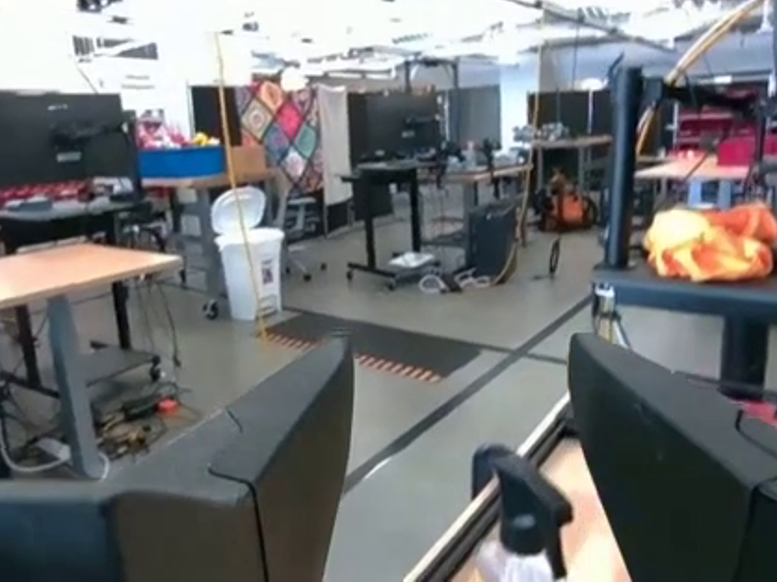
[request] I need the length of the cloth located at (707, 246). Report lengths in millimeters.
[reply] 243
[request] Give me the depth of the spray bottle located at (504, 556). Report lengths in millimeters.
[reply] 413
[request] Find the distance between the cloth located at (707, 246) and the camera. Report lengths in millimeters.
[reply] 1103
